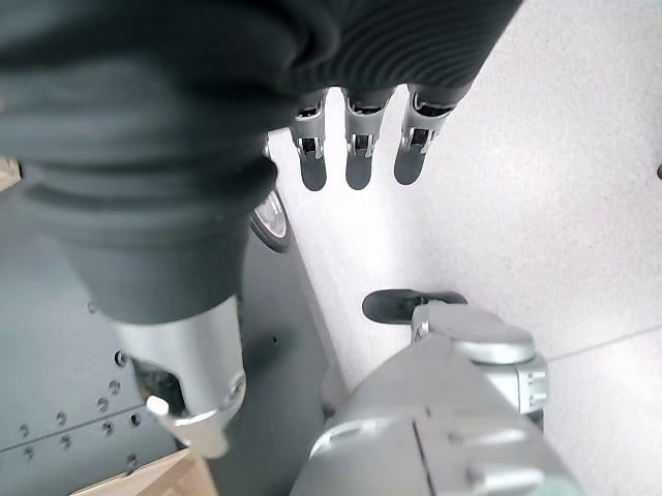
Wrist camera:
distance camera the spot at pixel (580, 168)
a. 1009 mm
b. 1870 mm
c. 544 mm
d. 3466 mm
c
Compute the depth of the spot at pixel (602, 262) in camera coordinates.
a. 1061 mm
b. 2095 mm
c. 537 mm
c
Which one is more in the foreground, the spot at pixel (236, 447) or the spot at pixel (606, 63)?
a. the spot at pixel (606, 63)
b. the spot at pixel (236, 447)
b
